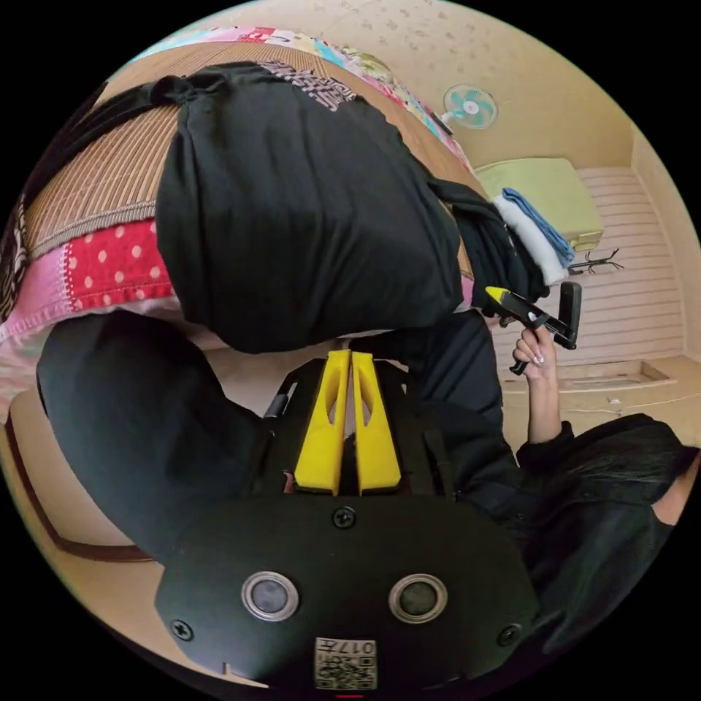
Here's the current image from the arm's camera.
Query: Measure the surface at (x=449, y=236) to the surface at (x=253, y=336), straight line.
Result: It comes to 15.0 inches.
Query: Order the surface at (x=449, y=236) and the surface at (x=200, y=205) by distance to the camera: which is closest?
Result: I'd say the surface at (x=200, y=205).
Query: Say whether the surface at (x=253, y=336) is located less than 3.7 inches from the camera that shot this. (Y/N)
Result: N
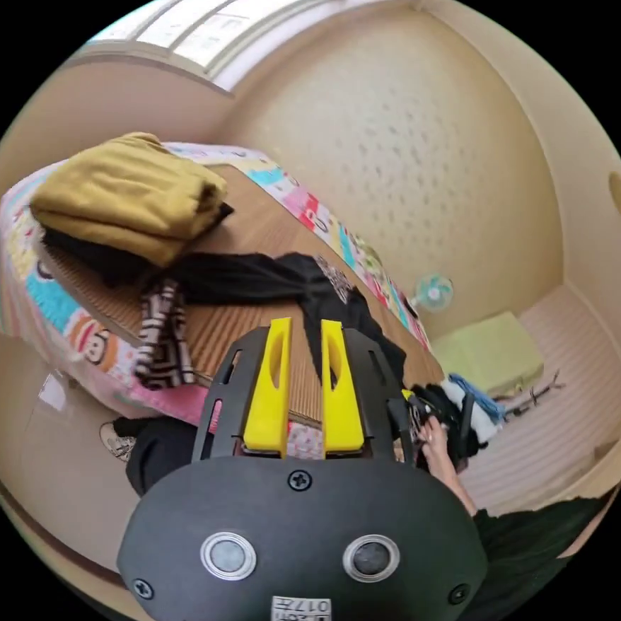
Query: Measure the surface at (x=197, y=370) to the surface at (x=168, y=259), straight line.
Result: It comes to 6.7 inches.
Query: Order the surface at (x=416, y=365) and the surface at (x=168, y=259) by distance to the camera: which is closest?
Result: I'd say the surface at (x=168, y=259).
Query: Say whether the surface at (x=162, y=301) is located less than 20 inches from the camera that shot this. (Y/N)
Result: Y
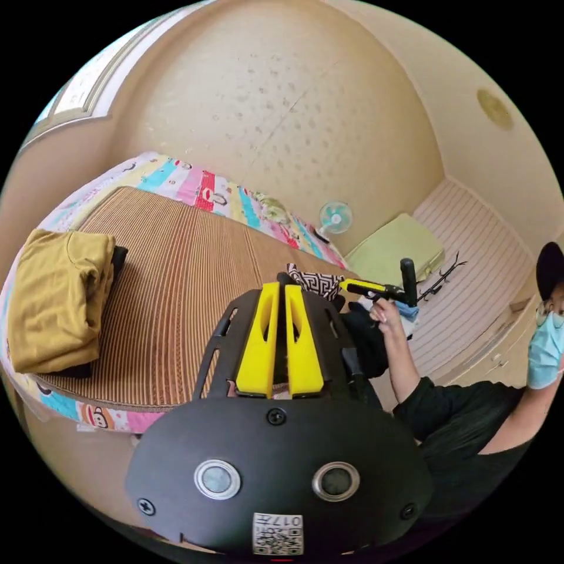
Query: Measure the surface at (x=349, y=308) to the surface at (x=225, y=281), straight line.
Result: It comes to 32.3 inches.
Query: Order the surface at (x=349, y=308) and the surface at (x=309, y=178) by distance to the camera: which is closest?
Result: I'd say the surface at (x=349, y=308).
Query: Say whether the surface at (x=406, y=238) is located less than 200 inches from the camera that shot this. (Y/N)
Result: Y
